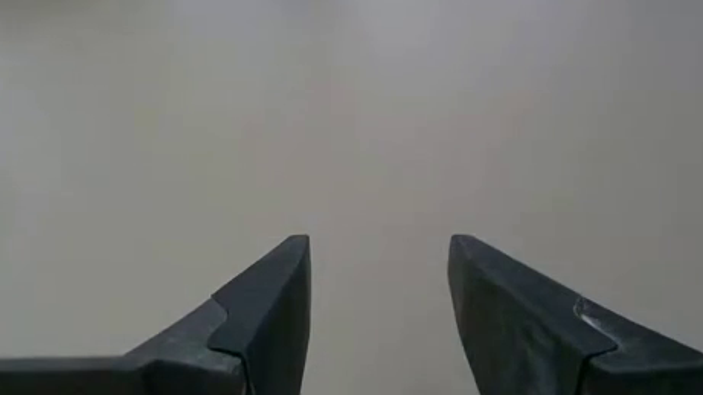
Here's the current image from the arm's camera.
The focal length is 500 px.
1. which one is more distant the surface at 202,289 or the surface at 304,144
Answer in a sentence.
The surface at 304,144 lies farther out.
2. Need depth of the surface at 471,319 from the camera. (Unit: centimetres) Answer in a sentence.
It's 9.4 cm away.
3. What's the depth to the surface at 497,223, in centimetres? Answer in a sentence.
It's roughly 22.8 cm from the lens.
4. Would you say the surface at 403,383 sits under 38 cm away from the camera? Answer yes or no.
Yes.
5. Checking: how far is the surface at 462,186 from my camera right now, in centimetres? Tell me briefly.
Somewhere near 24.1 cm.
